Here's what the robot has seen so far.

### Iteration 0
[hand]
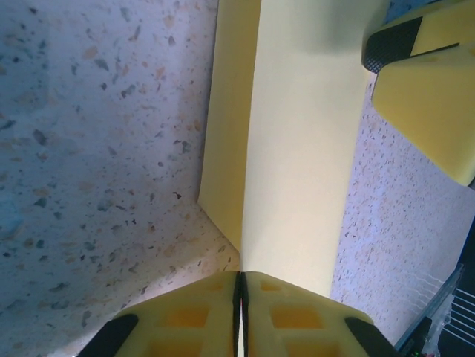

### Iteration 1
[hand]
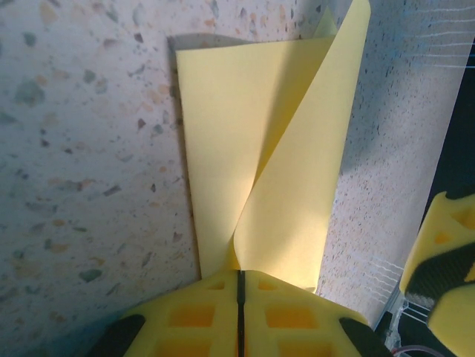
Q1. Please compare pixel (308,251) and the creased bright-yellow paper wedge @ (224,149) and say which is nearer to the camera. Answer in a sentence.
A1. The nearer one is the creased bright-yellow paper wedge @ (224,149).

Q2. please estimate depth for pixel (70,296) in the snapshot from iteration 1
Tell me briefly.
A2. Roughly 55 mm.

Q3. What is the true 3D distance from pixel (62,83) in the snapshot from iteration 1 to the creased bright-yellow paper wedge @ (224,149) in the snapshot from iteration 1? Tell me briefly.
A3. ~39 mm

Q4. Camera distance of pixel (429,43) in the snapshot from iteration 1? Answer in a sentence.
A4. I'd estimate 221 mm.

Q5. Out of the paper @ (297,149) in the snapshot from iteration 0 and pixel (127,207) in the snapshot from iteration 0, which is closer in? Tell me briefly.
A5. Looks like pixel (127,207) in the snapshot from iteration 0.

